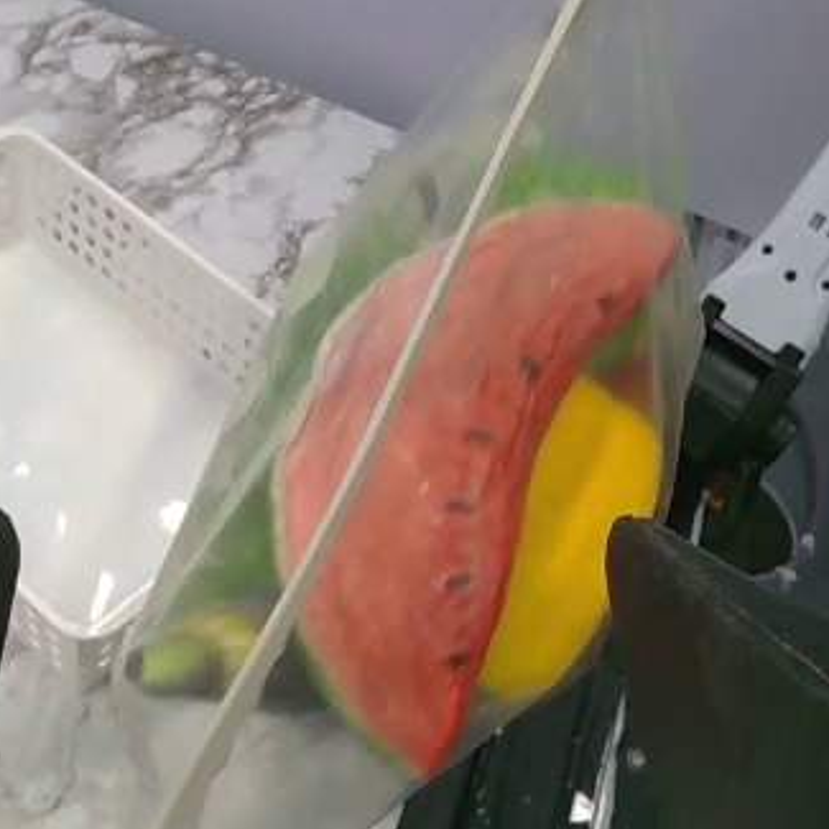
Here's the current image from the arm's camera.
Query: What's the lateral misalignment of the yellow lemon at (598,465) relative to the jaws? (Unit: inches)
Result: right: 2.5 in
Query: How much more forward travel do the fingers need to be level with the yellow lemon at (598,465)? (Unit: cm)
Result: roughly 6.1 cm
